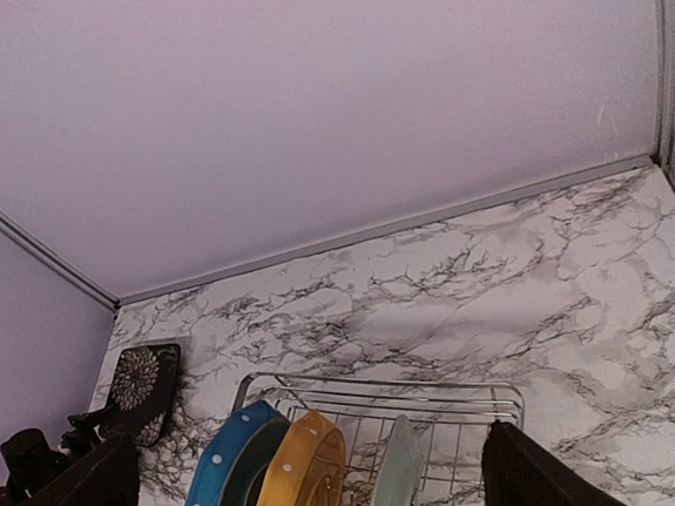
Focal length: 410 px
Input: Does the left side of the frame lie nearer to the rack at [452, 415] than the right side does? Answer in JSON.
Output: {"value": "no"}
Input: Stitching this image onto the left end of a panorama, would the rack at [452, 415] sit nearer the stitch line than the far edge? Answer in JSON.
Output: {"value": "yes"}
